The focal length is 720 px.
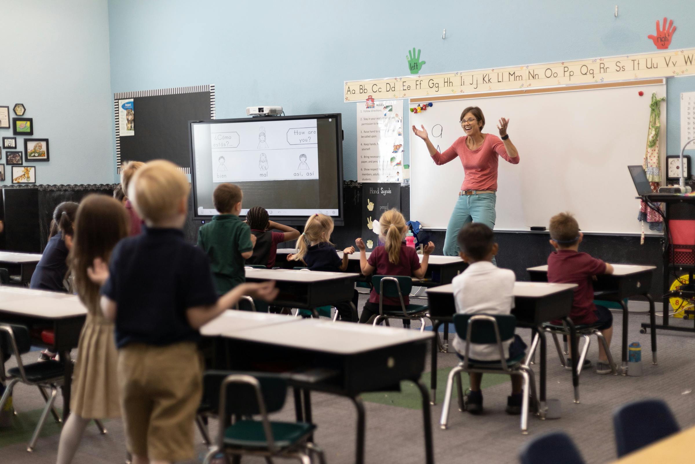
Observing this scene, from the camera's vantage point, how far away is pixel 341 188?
26.4 ft

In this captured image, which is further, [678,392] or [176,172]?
[678,392]

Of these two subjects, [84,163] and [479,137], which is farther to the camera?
[84,163]

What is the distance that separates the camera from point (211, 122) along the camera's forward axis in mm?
8914

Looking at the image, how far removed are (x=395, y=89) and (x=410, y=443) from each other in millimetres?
5251

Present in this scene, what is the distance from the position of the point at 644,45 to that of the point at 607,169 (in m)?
1.13

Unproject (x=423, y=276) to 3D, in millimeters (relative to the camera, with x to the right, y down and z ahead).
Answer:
(528, 311, 5008)

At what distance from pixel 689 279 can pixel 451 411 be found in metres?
2.97

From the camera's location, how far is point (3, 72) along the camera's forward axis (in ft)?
31.0

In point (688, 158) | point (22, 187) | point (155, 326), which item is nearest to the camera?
point (155, 326)

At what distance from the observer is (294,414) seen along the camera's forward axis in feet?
12.6

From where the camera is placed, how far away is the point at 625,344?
178 inches

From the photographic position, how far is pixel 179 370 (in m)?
2.13

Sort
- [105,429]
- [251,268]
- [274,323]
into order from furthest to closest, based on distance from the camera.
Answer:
[251,268] → [105,429] → [274,323]

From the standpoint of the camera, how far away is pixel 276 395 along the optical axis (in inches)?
84.8

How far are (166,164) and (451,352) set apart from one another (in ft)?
11.9

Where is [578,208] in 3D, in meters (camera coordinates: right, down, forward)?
(2.18, -0.22, 6.80)

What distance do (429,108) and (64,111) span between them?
5.43 meters

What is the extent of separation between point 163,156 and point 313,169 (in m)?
2.69

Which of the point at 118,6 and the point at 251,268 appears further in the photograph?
the point at 118,6

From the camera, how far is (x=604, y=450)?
10.4 feet

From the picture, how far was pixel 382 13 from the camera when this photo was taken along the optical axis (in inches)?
315

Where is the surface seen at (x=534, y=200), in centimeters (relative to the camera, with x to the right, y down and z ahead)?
(183, -31, 706)
